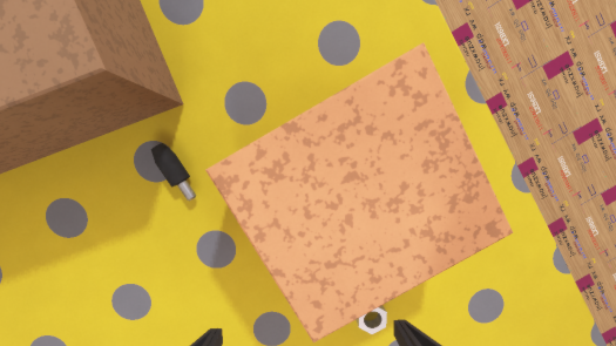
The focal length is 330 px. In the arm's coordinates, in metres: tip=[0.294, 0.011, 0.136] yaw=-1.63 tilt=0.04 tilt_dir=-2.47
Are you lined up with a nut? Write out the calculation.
Nut: at (373, 323)
Spot straight below the gripper: (304, 287)
Gap right in the image ≈ 0.040 m
Gap up in the image ≈ -0.024 m
Image right, in the arm's axes = (cos(yaw), sin(yaw)) = (cos(-1.63), sin(-1.63)) = (-0.059, -0.998)
Image up, in the arm's axes = (-sin(yaw), cos(yaw)) = (0.998, -0.059)
Move = gap right × image right + gap up × image up = 0.040 × (-0.059, -0.998) + (-0.024) × (0.998, -0.059) = (-0.026, -0.039) m
Target = tip + move = (0.294, 0.011) + (-0.026, -0.039) = (0.268, -0.028) m
Distance to move = √((-0.026)² + (-0.039)²) = 0.047 m
Lined up (within 0.02 m)? 0.047 ≥ 0.02, so no
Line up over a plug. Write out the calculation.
Plug: at (173, 169)
Spot straight below the gripper: (304, 287)
Gap right in the image ≈ -0.065 m
Gap up in the image ≈ 0.072 m
Image right, in the arm's axes = (cos(yaw), sin(yaw)) = (cos(-1.63), sin(-1.63)) = (-0.059, -0.998)
Image up, in the arm's axes = (-sin(yaw), cos(yaw)) = (0.998, -0.059)
Move = gap right × image right + gap up × image up = -0.065 × (-0.059, -0.998) + 0.072 × (0.998, -0.059) = (0.076, 0.061) m
Target = tip + move = (0.294, 0.011) + (0.076, 0.061) = (0.370, 0.072) m
Distance to move = √(0.076² + 0.061²) = 0.097 m
Lined up to begin with (within 0.02 m)? 0.097 ≥ 0.02, so no
